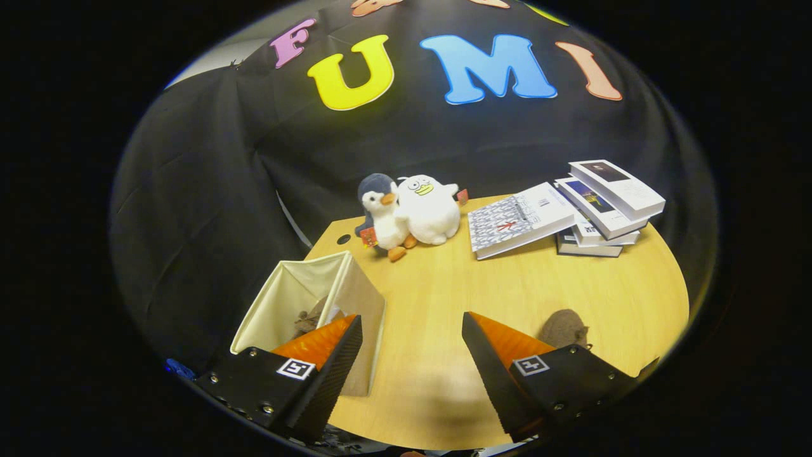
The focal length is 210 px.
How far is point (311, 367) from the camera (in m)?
0.067
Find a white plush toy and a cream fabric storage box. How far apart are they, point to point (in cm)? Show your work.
White plush toy: pixel (429, 210), depth ≈ 48.2 cm
Cream fabric storage box: pixel (328, 277), depth ≈ 38.0 cm
Offset in the image plane ≈ 26.2 cm
Depth offset = 48.2 − 38.0 = 10.2 cm
Total distance = √(offset in the image plane² + depth offset²) = √(26.2² + 10.2²) = 28.1 cm
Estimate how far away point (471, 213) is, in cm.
55.0
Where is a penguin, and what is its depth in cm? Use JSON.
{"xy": [376, 188], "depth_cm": 46.1}
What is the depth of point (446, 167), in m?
0.614
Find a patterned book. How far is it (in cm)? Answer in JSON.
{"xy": [520, 219], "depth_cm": 41.4}
